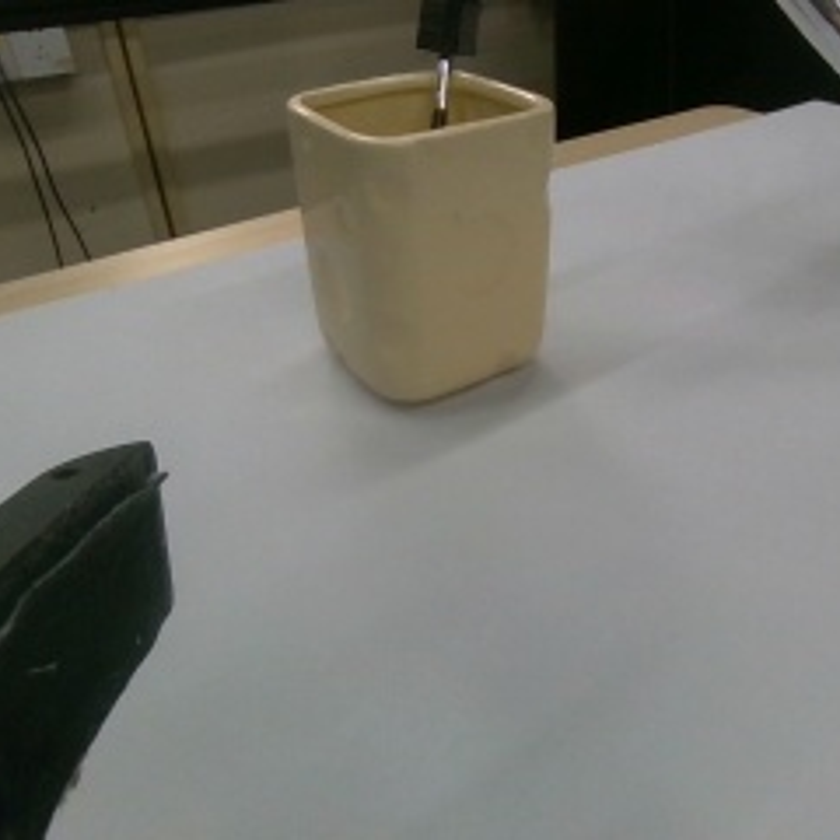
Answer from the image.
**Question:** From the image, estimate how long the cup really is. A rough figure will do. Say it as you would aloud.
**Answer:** fourteen centimetres

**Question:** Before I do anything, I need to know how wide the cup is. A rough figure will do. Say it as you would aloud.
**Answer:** nine centimetres

